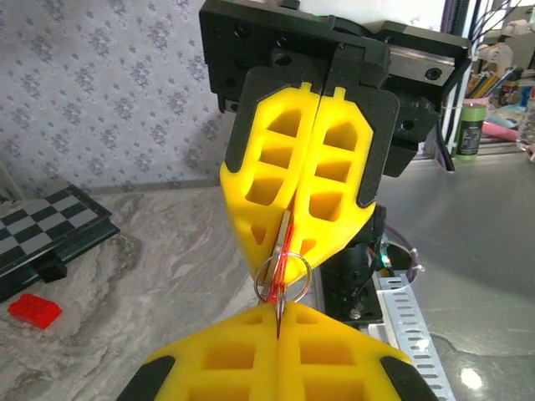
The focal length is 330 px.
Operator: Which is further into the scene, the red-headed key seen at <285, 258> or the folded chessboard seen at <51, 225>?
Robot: Probably the folded chessboard.
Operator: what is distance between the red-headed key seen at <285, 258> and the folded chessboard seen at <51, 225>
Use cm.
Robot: Estimated: 61.7 centimetres.
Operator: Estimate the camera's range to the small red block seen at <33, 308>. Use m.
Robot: It's roughly 0.451 metres from the lens.
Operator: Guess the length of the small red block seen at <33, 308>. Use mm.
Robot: It's about 66 millimetres long.
